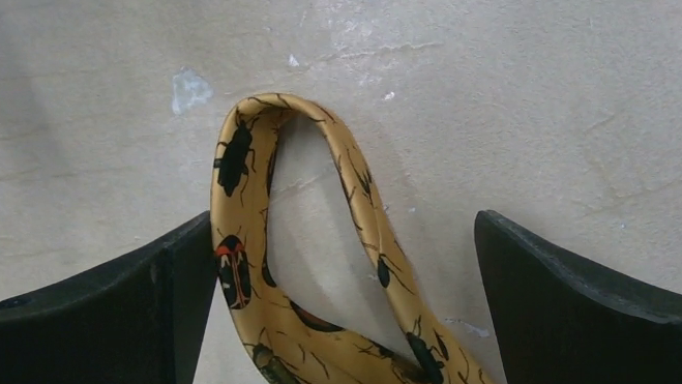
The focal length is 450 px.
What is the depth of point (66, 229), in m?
0.178
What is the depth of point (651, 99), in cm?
15.0
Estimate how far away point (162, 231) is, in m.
0.173
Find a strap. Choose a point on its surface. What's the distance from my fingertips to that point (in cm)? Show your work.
Where the fingertips would meet: at (348, 219), depth ≈ 15.0 cm
Strap: at (333, 372), depth ≈ 14.3 cm
Forward = object depth - fingertip depth = 14.3 - 15.0 = -0.7 cm
Right of the fingertips ≈ -0.5 cm
Down from the fingertips ≈ 4.8 cm
Distance = sqrt(forward^2 + right^2 + down^2) = sqrt((-0.7)^2 + (-0.5)^2 + 4.8^2) = 4.9 cm
